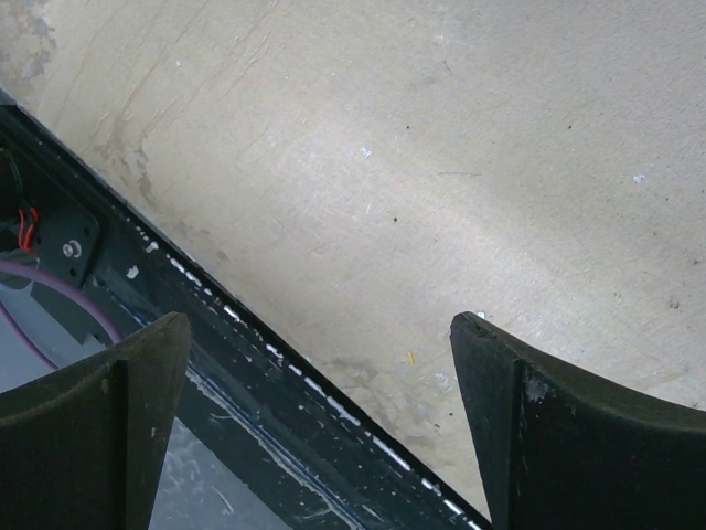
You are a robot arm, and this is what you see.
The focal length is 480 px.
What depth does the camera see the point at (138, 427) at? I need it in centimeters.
10.4

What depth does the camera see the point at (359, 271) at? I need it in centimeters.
27.1

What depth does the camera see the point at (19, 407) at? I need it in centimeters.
7.3

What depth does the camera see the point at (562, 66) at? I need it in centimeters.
20.9

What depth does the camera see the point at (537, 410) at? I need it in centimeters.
9.3

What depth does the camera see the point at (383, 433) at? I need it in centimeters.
29.6

